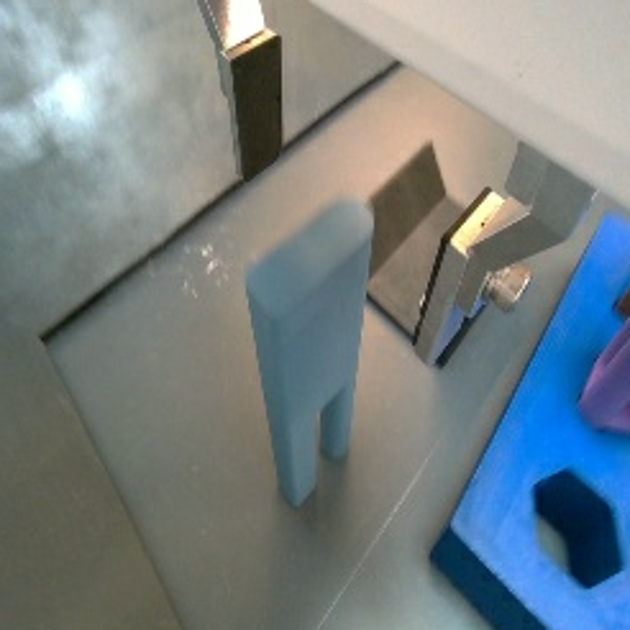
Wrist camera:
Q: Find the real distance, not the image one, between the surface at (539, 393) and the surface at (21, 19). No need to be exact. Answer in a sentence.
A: As the crow flies, the surface at (539, 393) to the surface at (21, 19) is 41 cm.
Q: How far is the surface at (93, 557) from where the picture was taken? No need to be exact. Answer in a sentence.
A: The estimated depth of the surface at (93, 557) from the camera is 21 cm.
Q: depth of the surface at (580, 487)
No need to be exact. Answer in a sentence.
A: The depth of the surface at (580, 487) is 21 cm.
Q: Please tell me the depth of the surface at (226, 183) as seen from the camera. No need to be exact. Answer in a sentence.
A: The distance between the lens and the surface at (226, 183) is 37 cm.
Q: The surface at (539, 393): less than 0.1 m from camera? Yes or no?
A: no
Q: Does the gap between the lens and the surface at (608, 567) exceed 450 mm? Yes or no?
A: no
